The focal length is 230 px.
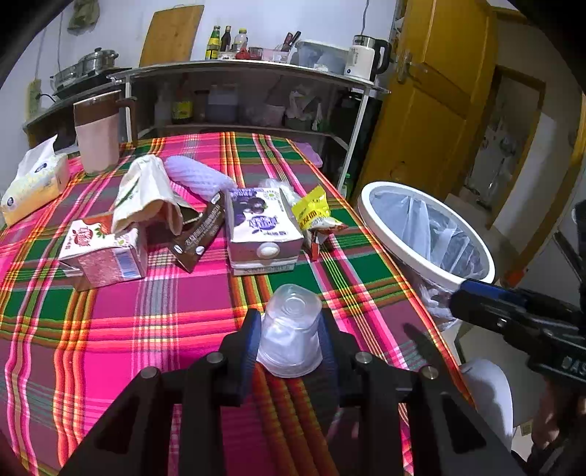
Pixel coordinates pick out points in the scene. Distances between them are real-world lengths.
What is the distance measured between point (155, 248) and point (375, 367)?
0.606ft

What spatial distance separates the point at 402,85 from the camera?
2.380 feet

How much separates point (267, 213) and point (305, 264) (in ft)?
0.173

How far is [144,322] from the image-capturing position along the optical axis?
0.121m

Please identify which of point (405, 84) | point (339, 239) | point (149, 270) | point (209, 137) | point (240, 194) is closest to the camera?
point (149, 270)

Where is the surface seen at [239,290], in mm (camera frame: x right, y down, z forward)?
(-37, 24, 158)

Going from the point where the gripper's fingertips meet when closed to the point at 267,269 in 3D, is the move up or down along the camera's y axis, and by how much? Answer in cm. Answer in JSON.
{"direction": "up", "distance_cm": 2.5}

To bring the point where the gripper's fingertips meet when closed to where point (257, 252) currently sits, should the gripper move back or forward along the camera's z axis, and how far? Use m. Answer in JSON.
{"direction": "forward", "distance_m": 0.021}

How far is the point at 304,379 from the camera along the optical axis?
0.118m

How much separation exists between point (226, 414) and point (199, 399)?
5.8 cm

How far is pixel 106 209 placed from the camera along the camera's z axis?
19.5cm

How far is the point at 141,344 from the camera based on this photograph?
11.1 centimetres

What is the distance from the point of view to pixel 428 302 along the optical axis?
21.6 centimetres

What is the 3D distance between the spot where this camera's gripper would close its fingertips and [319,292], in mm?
45

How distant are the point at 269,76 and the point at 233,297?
131.7cm

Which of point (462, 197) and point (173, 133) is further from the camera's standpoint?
point (462, 197)

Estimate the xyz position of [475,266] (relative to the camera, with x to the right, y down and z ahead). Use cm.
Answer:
(30.2, 1.7, 27.7)

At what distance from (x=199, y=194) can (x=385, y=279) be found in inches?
8.09

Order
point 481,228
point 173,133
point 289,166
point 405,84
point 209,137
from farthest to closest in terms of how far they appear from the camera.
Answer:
point 481,228 → point 173,133 → point 405,84 → point 209,137 → point 289,166

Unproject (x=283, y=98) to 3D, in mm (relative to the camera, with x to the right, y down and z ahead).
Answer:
(-42, -899, 1054)

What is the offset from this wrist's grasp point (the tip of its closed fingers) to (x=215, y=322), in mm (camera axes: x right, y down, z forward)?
(-48, 8, 5)

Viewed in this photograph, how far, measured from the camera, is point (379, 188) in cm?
33.9

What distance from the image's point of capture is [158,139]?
1.168 ft

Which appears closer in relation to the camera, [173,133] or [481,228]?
[173,133]

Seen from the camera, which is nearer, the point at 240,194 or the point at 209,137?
the point at 240,194

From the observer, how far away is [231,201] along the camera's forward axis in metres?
0.171

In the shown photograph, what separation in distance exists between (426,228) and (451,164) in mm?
1231
